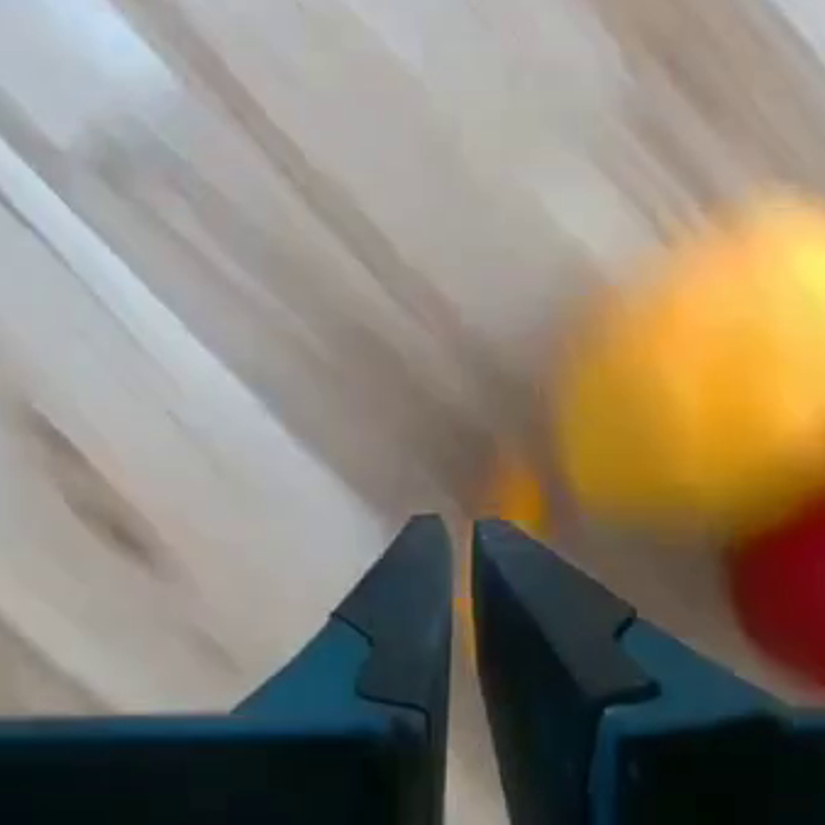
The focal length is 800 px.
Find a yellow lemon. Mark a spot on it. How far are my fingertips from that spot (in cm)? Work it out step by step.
Where the fingertips would meet: pixel (473, 547), depth: about 10.9 cm
Yellow lemon: pixel (733, 386), depth: about 15.7 cm
Ahead = object depth - fingertip depth = 15.7 - 10.9 = 4.8 cm
Right of the fingertips: about 5.6 cm
Down from the fingertips: about -2.4 cm
Straight-line distance = sqrt(ahead^2 + right^2 + down^2) = sqrt(4.8^2 + 5.6^2 + (-2.4)^2) = 7.8 cm
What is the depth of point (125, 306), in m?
0.208
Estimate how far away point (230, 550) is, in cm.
21.2
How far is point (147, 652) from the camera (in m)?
0.214
